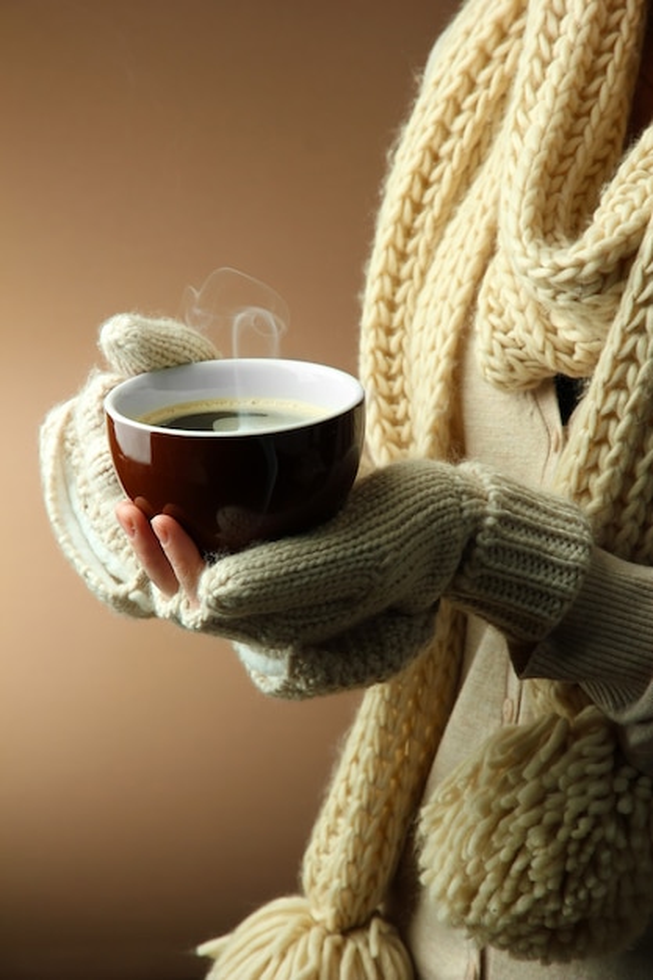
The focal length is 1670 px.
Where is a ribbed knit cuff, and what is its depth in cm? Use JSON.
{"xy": [522, 558], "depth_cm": 77.3}
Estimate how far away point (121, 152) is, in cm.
112.5
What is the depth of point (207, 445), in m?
0.678
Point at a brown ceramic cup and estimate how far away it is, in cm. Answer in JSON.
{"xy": [237, 446], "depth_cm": 67.7}
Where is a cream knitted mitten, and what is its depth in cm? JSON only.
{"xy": [398, 576], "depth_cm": 73.7}
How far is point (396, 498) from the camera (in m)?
0.745
